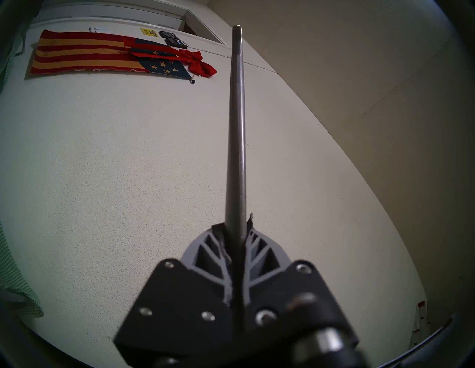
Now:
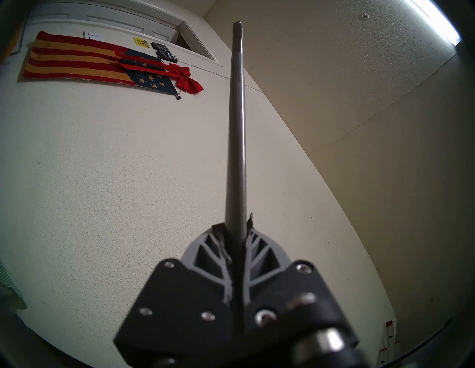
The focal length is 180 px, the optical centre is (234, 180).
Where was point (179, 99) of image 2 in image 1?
[193, 83]
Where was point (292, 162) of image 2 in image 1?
[316, 141]
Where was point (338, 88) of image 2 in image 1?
[356, 61]
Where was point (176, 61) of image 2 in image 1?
[186, 47]
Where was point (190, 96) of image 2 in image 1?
[204, 80]
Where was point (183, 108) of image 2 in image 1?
[196, 93]
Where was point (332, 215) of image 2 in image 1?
[362, 195]
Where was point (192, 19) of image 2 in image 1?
[196, 7]
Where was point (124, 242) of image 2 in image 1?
[151, 229]
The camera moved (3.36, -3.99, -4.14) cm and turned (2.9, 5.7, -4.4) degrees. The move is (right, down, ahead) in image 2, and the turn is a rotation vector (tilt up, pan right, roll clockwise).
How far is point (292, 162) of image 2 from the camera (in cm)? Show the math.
Match in image 1: (316, 141)
Lens distortion: small
Corrected for the turn = (316, 141) rotated by (-2.9, -5.7, 4.4) degrees = (297, 157)
Disparity in x = 297 - 292 = 5 px, too small to triangulate
Estimated depth ≈ 152.9 cm
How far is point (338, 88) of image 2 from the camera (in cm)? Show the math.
Match in image 1: (356, 61)
Lens distortion: too large to triangulate
Estimated depth ≈ 159.7 cm
